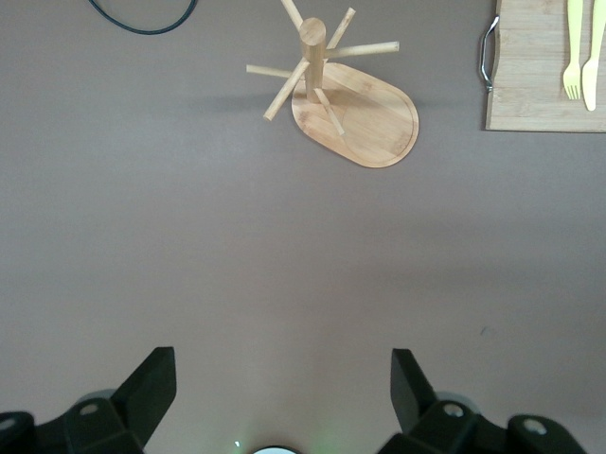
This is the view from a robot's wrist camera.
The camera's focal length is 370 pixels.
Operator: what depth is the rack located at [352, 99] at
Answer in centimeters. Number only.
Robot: 61
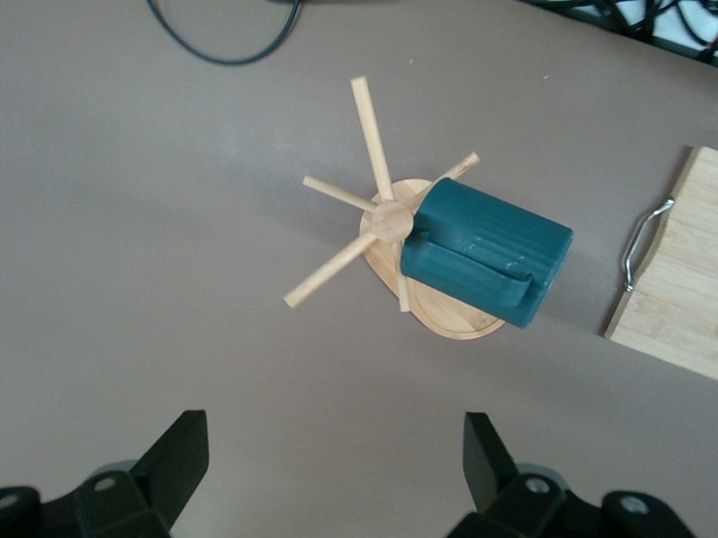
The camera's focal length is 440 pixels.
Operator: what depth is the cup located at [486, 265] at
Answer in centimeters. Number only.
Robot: 27
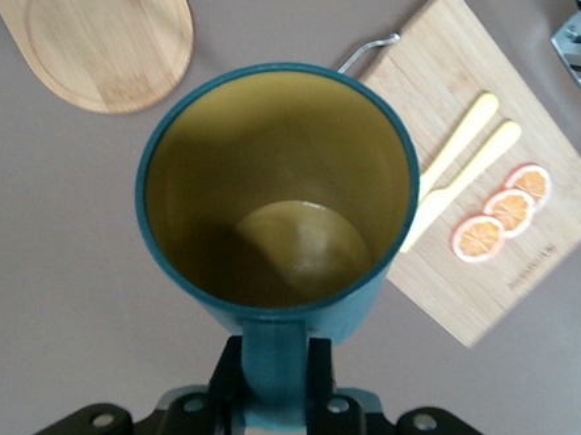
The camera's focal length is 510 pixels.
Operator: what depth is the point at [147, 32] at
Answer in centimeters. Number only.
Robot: 42
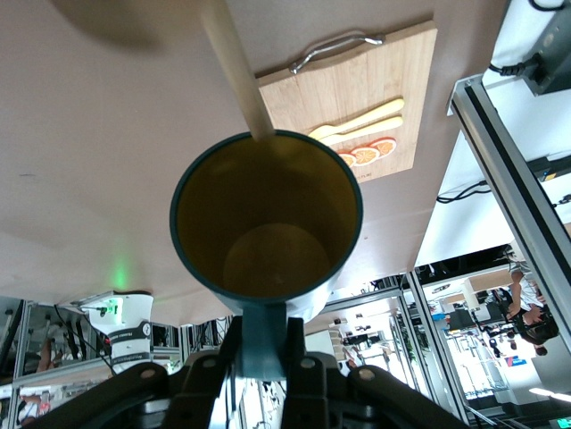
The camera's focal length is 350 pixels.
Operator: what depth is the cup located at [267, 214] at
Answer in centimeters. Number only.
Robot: 21
